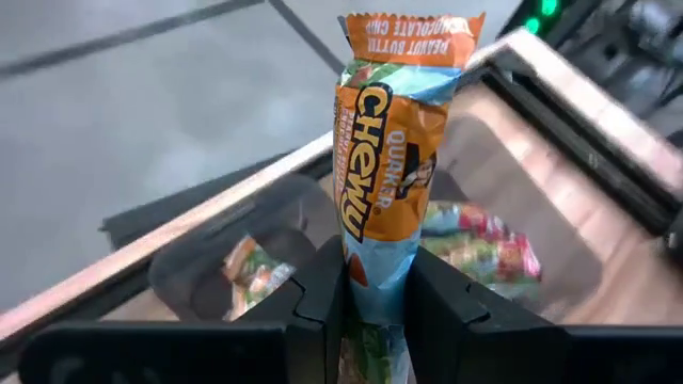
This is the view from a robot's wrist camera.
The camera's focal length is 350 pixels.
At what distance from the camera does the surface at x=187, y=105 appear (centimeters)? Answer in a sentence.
The surface at x=187, y=105 sits 144.9cm from the camera.
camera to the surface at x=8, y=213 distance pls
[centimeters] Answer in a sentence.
The surface at x=8, y=213 lies at roughly 109.8cm from the camera.
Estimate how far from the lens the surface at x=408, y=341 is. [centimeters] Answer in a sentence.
Measured from the camera, the surface at x=408, y=341 is 8.7cm away.
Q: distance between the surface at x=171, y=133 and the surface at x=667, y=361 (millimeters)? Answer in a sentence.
The distance separating the surface at x=171, y=133 and the surface at x=667, y=361 is roughly 1538mm.
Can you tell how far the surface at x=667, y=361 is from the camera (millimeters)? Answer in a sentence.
The surface at x=667, y=361 appears at a camera distance of 36mm.
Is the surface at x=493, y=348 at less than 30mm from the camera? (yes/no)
No
